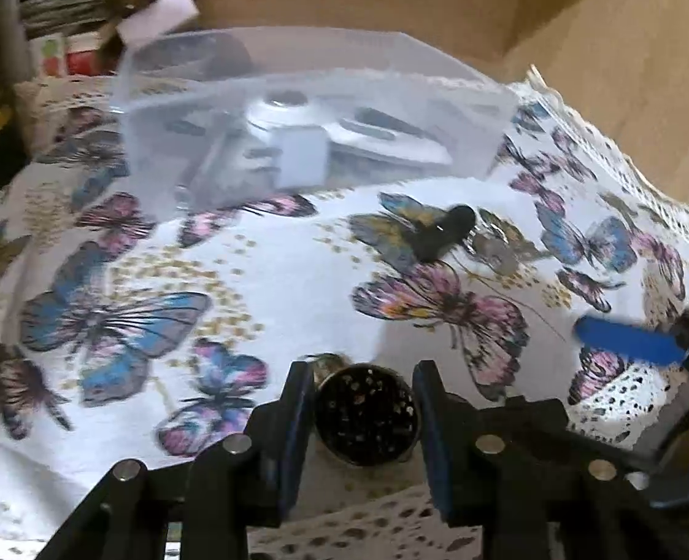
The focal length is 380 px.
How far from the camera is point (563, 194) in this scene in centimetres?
29.3

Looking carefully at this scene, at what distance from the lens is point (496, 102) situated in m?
0.226

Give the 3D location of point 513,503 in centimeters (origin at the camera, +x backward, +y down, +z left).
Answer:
(-5.8, 4.3, -3.2)

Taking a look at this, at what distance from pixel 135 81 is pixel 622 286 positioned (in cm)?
40.4

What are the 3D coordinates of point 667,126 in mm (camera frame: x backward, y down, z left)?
(-264, -164, -339)

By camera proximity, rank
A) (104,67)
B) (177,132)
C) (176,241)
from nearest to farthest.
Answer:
1. (177,132)
2. (176,241)
3. (104,67)

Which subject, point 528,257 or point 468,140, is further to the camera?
point 468,140

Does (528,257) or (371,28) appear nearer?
(528,257)

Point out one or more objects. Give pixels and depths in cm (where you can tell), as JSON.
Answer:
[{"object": "butterfly cloth", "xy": [265, 273], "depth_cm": 18.0}, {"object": "clear plastic box", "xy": [304, 120]}, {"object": "dark speckled lid", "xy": [367, 414], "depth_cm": 10.9}, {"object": "ring", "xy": [443, 236]}]

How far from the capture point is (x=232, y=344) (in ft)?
0.498

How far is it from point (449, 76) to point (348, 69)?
0.380 ft

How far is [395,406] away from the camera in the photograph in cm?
10.9

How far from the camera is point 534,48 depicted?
0.402 meters

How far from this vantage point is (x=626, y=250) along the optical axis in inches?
8.69

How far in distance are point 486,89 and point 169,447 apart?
0.866 feet

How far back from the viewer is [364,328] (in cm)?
16.8

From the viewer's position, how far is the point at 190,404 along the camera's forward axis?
131 mm

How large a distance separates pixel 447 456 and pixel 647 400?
0.156 metres
